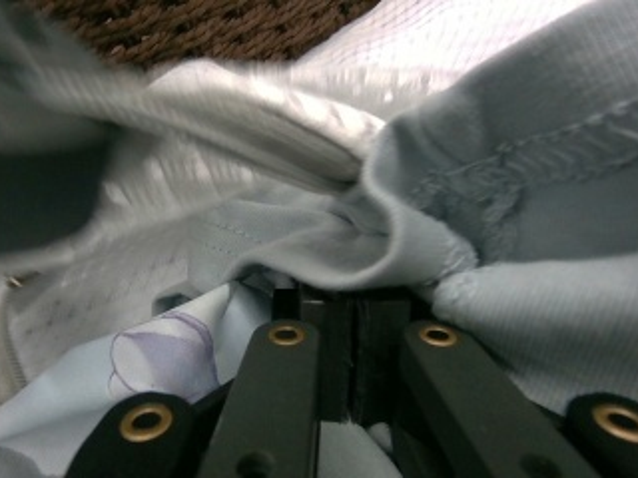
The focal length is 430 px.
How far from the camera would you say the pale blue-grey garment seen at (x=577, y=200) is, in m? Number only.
0.067
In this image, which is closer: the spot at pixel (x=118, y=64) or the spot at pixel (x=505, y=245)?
spot at pixel (x=505, y=245)
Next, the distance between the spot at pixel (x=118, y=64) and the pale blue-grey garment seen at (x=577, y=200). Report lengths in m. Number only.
0.150
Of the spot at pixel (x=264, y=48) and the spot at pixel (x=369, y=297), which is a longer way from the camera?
spot at pixel (x=264, y=48)
